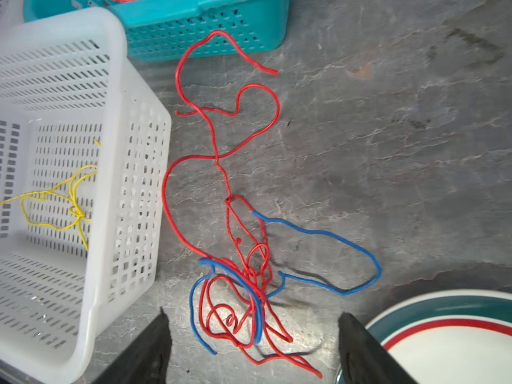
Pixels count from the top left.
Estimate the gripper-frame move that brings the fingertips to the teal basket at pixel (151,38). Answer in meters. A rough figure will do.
left: 0.09 meters, up: 0.11 meters, forward: 0.20 meters

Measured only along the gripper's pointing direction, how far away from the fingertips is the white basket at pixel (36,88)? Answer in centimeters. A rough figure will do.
~24 centimeters

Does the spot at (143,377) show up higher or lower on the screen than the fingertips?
lower

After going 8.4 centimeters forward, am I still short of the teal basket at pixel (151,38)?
yes

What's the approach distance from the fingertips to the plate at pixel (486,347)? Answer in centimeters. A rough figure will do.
~4 centimeters

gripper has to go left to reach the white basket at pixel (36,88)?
yes

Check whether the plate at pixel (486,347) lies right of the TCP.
yes

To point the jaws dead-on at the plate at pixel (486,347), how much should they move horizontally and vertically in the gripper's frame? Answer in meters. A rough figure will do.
right: 0.16 meters, down: 0.07 meters

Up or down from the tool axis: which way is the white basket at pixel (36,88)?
up

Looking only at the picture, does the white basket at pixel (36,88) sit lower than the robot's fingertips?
no

